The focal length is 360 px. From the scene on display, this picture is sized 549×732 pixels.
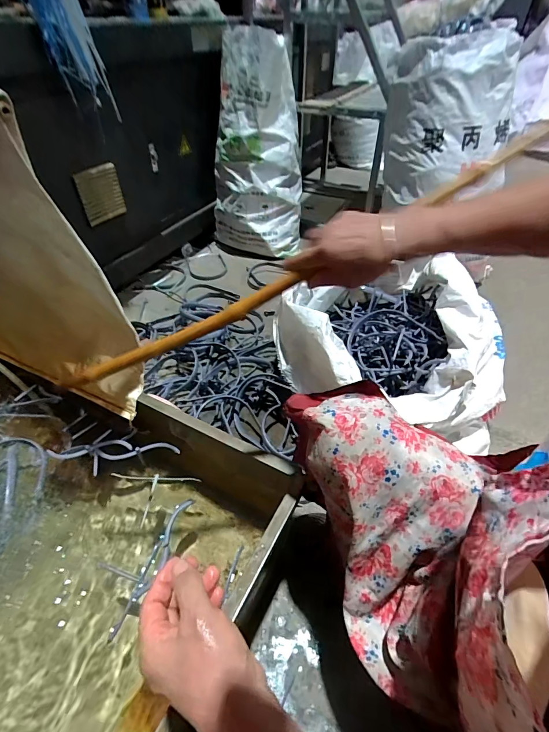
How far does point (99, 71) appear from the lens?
0.943 meters

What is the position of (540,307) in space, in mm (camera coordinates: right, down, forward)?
(1121, -247, 1521)

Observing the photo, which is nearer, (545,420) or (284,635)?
(284,635)

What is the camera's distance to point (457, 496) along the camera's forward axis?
417 mm

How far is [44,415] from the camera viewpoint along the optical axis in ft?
2.668

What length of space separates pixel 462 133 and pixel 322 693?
58.48 inches

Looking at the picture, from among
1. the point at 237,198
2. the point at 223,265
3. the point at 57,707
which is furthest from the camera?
the point at 223,265

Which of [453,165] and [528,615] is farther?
[453,165]

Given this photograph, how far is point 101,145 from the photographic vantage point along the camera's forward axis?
3.551 ft

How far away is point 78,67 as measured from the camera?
0.931m

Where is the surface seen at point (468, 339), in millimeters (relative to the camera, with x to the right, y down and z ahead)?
(414, -56, 771)

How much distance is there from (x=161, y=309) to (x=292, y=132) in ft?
2.940

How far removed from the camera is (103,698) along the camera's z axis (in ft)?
1.870

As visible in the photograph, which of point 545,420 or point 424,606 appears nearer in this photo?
point 424,606

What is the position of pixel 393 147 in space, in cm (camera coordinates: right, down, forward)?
(40.6, -74.6, 123.5)

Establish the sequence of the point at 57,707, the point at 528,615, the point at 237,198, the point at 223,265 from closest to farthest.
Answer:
the point at 528,615 < the point at 57,707 < the point at 237,198 < the point at 223,265

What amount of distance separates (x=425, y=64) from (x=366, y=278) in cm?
112.2

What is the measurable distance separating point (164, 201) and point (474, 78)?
1.122 meters

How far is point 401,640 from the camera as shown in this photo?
16.98 inches

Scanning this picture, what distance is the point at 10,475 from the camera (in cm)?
68.7

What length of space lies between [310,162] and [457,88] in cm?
160.0

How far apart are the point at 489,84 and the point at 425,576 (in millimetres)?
1368

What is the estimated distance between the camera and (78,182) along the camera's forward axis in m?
1.095
